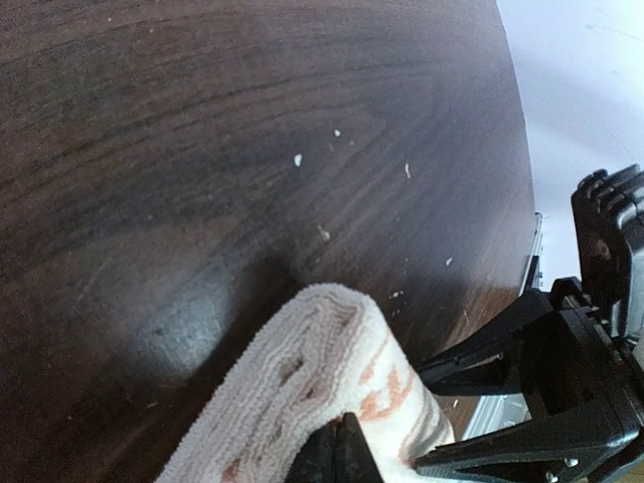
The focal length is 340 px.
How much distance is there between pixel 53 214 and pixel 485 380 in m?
0.190

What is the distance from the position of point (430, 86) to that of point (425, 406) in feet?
0.521

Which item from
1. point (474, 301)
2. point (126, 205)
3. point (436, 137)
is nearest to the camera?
point (126, 205)

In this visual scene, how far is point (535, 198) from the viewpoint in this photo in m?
0.517

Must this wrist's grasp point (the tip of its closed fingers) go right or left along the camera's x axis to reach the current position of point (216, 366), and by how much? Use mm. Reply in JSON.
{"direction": "left", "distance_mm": 30}

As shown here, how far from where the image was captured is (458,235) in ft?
0.657

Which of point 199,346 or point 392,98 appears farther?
point 392,98

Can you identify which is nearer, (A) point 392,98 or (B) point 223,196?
(B) point 223,196

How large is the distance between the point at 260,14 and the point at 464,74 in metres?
0.183

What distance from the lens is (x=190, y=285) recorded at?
0.245 ft

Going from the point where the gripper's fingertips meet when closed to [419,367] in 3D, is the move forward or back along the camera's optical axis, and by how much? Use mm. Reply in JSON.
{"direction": "forward", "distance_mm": 53}

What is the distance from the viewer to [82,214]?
0.055 meters

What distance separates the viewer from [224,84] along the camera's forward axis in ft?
0.253

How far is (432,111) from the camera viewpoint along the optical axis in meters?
0.167

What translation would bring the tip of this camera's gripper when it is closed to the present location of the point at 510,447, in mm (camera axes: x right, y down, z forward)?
(67, 20, 7)

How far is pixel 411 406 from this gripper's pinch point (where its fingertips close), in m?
0.032

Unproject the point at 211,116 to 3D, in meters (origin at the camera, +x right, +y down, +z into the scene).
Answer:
(-0.029, -0.033, 0.076)

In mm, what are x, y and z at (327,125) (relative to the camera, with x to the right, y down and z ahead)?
(-1, -42, 106)

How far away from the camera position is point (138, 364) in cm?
6.5

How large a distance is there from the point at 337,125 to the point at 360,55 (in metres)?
0.036

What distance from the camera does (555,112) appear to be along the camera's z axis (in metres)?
0.407

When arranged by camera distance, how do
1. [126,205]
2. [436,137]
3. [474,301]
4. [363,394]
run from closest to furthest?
[126,205] → [363,394] → [436,137] → [474,301]

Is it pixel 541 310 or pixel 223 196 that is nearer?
pixel 223 196

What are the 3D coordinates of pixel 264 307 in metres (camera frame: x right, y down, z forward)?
(-0.018, 0.015, 0.092)

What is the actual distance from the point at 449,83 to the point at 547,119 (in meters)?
0.361

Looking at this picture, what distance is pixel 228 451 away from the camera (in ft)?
0.226

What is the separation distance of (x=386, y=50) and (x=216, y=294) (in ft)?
0.409
